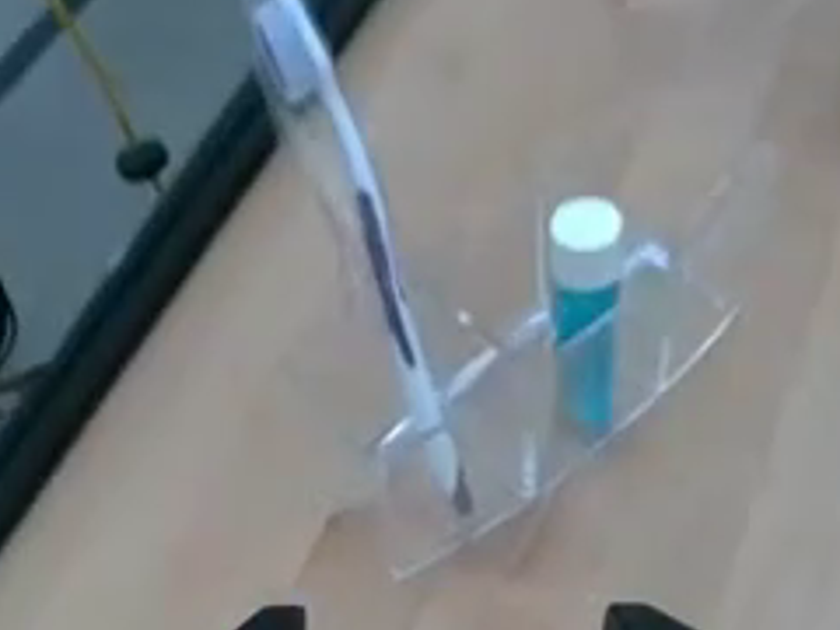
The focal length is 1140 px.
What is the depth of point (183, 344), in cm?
47.5
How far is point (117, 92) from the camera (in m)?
1.920
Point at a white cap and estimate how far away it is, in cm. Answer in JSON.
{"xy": [586, 222], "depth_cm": 35.3}
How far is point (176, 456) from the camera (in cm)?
44.4
